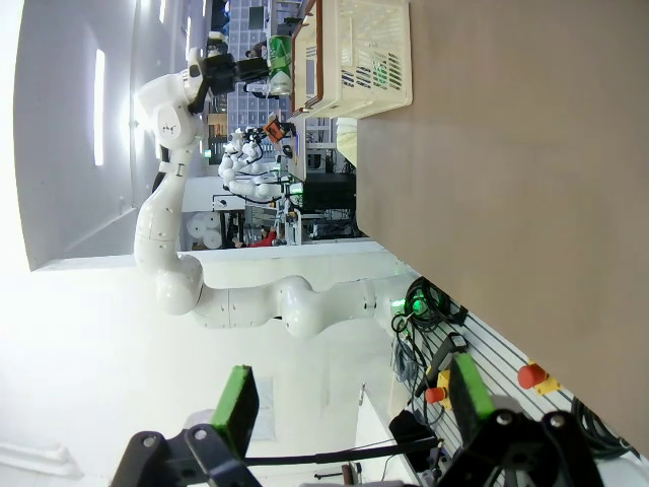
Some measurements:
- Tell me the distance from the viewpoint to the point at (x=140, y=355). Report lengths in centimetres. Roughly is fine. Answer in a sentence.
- The range from the camera to the point at (x=140, y=355) is 168 cm.
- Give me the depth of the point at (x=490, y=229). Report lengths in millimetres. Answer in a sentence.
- Looking through the camera, the point at (x=490, y=229) is about 515 mm away.
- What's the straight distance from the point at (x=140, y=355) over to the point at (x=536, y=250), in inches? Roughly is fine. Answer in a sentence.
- Measured point to point, the point at (x=140, y=355) and the point at (x=536, y=250) are 73 in apart.
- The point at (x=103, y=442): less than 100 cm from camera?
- No.
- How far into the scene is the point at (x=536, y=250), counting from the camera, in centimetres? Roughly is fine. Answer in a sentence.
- Along the camera's viewing axis, the point at (x=536, y=250) is 42 cm out.
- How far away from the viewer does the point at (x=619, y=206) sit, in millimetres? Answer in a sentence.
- The camera sees the point at (x=619, y=206) at a depth of 284 mm.
